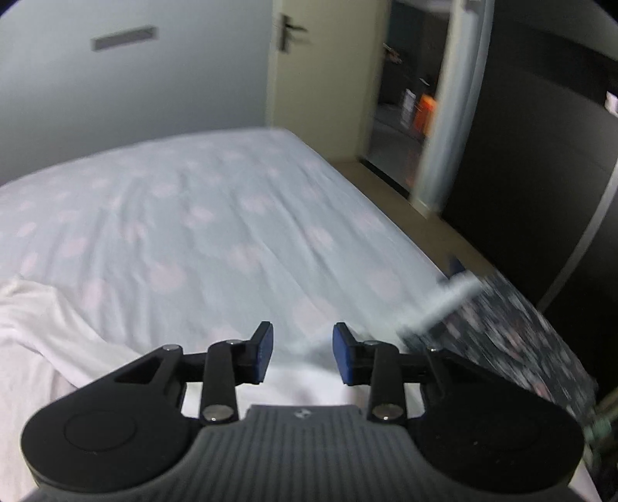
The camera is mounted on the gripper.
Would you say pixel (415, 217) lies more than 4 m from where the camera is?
No
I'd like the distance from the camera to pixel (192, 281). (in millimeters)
457 mm
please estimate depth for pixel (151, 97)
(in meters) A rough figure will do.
1.40 m
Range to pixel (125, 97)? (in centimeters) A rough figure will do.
132 cm
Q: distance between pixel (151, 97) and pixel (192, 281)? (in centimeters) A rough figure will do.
159 cm
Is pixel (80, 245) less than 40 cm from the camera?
No
